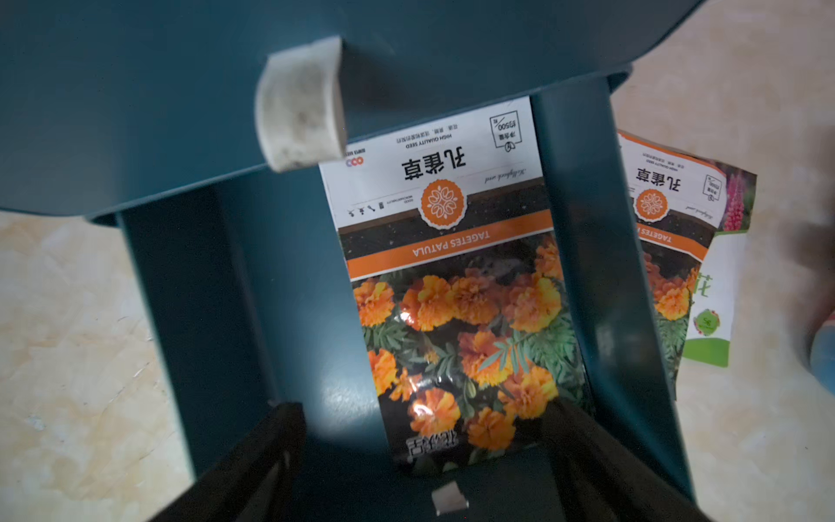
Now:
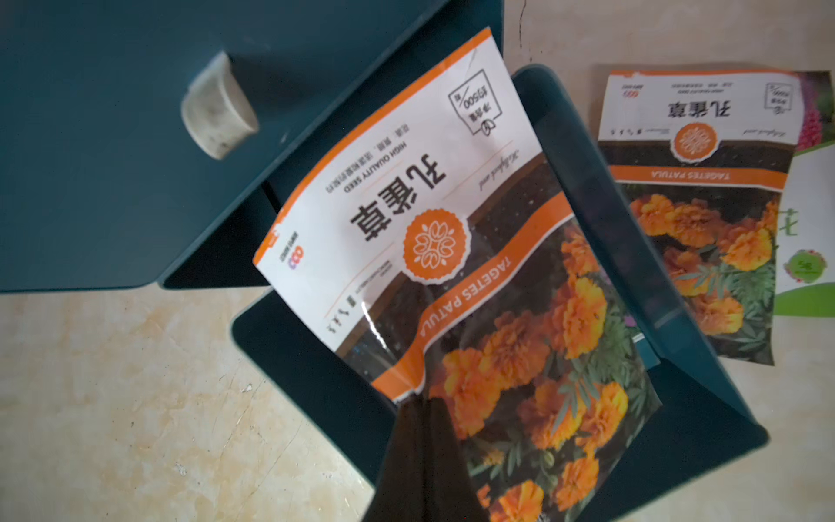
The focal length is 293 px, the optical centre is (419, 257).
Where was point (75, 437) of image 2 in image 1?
out of view
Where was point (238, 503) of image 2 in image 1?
[118, 468]
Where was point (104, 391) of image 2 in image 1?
out of view
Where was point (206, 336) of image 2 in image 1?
[107, 266]
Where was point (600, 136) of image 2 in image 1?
hidden
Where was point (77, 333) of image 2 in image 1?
out of view
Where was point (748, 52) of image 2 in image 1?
[703, 144]
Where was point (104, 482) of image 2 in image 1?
out of view
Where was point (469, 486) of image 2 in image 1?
on the gripper
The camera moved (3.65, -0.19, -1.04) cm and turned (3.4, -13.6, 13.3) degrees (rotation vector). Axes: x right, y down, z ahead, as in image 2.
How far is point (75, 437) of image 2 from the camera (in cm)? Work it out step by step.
Match in image 1: out of view, so can't triangulate
Depth ≈ 35.9 cm
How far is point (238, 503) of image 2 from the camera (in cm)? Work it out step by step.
Match in image 1: (118, 468)
Lens distortion: small, but non-square pixels can throw off triangulation
Depth ≈ 28.5 cm
